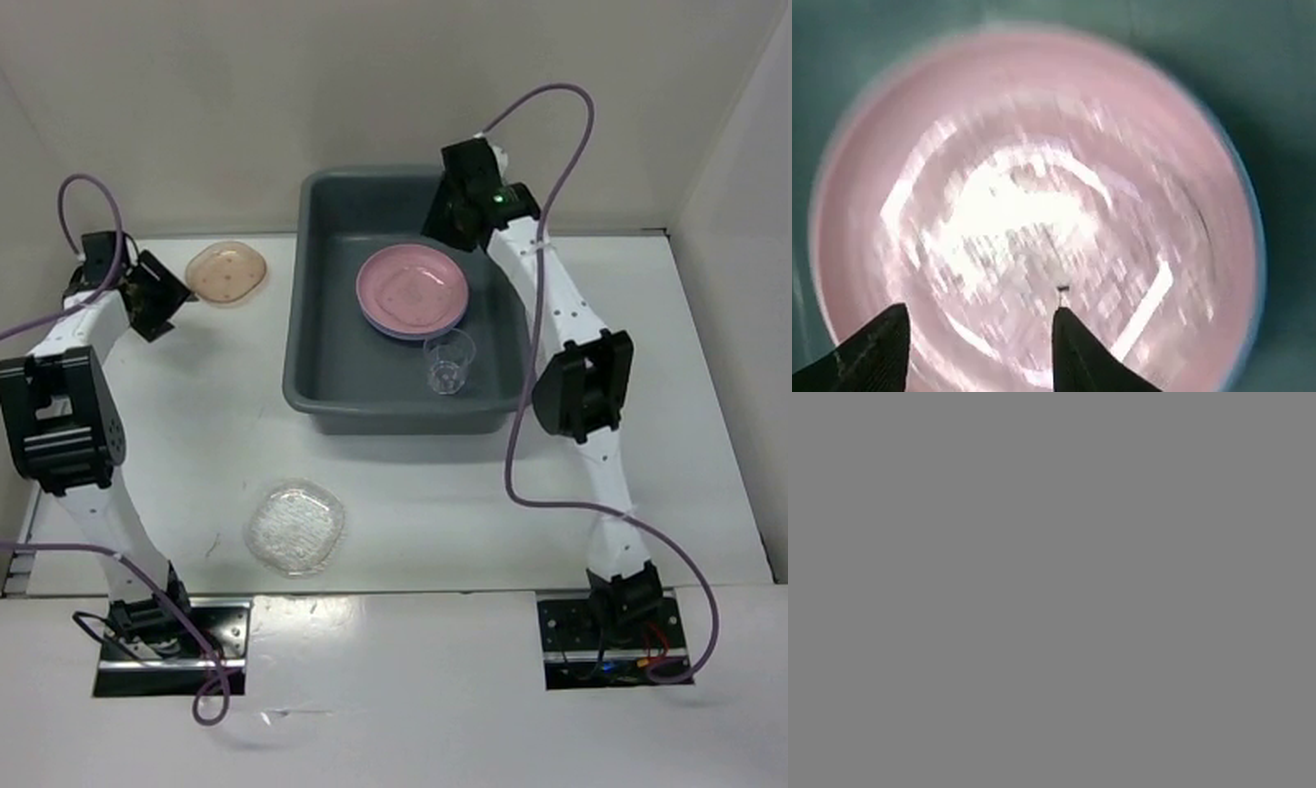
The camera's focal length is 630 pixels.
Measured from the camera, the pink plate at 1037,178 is eleven inches away.
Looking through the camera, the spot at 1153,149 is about ten inches away.
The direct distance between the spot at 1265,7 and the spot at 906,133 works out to six inches.
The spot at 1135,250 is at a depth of eleven inches.
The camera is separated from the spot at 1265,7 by eleven inches.
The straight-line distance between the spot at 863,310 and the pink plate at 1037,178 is four inches.
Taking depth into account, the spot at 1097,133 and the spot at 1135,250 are two inches apart.
